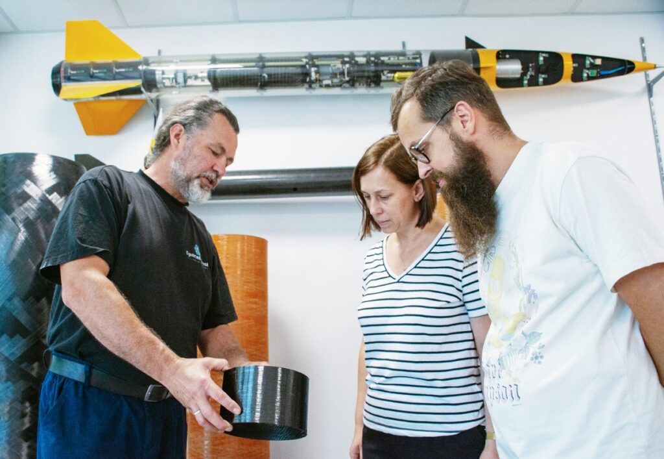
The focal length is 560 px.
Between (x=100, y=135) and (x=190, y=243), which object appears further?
(x=100, y=135)

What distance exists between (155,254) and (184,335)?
8.9 inches

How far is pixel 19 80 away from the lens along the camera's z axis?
2.97 m

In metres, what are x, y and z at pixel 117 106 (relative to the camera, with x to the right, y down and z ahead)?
(-1.07, -0.61, 2.78)

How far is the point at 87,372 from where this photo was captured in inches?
50.9

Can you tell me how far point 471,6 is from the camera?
293cm

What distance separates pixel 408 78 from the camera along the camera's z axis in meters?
1.26

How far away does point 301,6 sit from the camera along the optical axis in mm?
2904

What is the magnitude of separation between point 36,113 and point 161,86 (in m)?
0.78

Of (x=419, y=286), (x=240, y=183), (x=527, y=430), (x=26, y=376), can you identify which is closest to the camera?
(x=527, y=430)

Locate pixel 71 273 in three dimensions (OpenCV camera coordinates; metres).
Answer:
(-0.58, 0.10, 1.24)

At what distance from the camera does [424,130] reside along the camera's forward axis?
1197 millimetres

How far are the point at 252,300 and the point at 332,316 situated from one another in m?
0.48

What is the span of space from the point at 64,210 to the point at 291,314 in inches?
57.1

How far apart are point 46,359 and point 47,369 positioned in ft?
0.83

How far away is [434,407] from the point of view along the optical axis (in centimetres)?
140

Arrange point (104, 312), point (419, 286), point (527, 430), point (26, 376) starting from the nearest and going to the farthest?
point (527, 430) → point (104, 312) → point (419, 286) → point (26, 376)

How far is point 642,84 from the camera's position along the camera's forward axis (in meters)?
2.93

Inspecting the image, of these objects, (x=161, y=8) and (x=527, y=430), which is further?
(x=161, y=8)

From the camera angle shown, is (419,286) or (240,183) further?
(240,183)

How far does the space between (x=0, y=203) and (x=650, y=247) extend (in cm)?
193

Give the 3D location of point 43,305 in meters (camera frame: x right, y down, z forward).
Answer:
(-0.97, 0.26, 1.89)

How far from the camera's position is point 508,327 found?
40.2 inches
